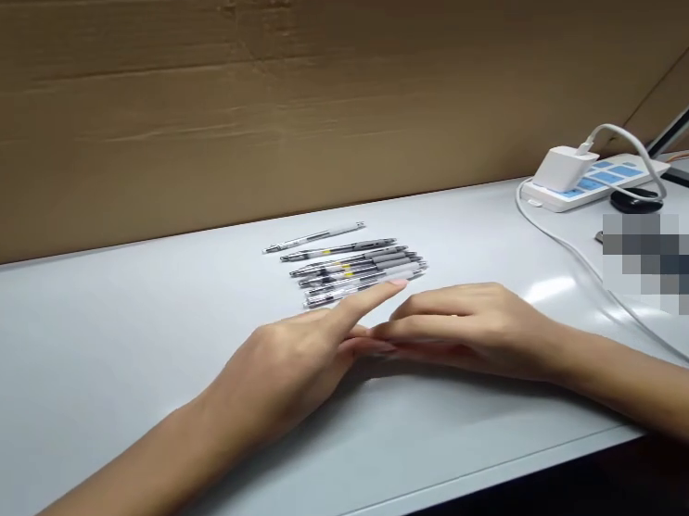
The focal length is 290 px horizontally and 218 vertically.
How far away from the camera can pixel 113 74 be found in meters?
0.257

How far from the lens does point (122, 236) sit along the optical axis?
0.378 m

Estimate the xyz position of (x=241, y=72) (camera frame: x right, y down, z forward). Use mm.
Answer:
(-102, -243, 283)

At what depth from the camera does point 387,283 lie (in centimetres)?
18.7

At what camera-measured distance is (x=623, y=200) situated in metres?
0.389

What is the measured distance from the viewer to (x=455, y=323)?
17.8 centimetres

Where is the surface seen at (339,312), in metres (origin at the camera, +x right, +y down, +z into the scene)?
(-0.003, 0.042, 0.169)

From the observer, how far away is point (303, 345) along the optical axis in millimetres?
163

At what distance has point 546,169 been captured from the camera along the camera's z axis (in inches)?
15.51

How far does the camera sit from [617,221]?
370 millimetres

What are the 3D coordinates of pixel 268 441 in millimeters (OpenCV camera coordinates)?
(-44, 141, 170)

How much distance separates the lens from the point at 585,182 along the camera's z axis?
403mm

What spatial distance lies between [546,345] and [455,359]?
5.6cm
